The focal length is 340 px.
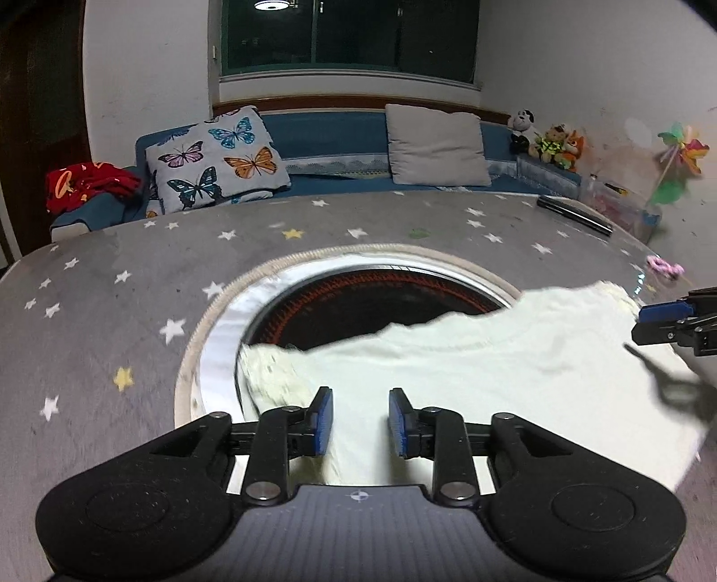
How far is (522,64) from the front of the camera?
1696 mm

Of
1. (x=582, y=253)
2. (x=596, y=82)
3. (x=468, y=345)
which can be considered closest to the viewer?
(x=468, y=345)

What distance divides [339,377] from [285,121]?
5.570 ft

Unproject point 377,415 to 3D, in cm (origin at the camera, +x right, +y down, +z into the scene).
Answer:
(0.9, 5.8, 18.5)

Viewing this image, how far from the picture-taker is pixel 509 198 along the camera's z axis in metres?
0.56

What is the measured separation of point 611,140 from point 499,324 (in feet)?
6.25

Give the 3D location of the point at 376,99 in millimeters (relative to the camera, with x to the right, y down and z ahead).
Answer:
(94, -1418, 1867)

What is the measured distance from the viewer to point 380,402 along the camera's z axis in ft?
0.64

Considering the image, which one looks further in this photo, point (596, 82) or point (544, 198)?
point (596, 82)

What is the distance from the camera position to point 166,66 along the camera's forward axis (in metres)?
1.19

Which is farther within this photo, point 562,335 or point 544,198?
point 544,198

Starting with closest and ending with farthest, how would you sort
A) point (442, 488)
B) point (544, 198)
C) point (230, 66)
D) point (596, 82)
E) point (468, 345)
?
point (442, 488), point (468, 345), point (544, 198), point (596, 82), point (230, 66)

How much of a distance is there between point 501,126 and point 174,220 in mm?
2143

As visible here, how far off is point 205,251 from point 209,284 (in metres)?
0.07

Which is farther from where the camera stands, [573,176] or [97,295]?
[573,176]

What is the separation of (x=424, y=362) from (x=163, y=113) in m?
1.97

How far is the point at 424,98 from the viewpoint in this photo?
216.7cm

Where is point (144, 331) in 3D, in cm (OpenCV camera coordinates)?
(-18.6, 1.4, 24.1)

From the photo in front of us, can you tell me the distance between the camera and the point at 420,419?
0.11m

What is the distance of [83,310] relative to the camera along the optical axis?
0.842 ft

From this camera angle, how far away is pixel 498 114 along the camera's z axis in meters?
2.02

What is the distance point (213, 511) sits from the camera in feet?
0.16

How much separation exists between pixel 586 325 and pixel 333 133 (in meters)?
1.69
